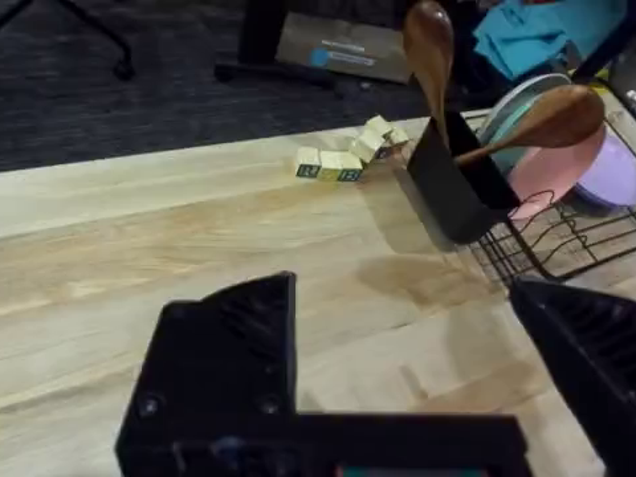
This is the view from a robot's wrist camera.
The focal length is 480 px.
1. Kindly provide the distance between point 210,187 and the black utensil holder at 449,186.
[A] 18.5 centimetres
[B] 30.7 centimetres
B
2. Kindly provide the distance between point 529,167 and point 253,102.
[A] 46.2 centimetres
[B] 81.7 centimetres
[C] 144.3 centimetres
C
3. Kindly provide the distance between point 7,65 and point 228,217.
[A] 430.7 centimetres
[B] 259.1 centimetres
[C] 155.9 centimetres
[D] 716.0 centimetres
C
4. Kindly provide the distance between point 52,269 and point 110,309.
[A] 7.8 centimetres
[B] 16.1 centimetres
A
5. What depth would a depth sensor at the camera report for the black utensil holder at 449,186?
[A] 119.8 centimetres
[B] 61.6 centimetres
B
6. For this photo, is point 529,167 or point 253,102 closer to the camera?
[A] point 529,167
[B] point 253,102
A
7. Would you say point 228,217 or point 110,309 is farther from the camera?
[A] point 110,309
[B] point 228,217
B
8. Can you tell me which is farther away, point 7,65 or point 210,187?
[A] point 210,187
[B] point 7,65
B
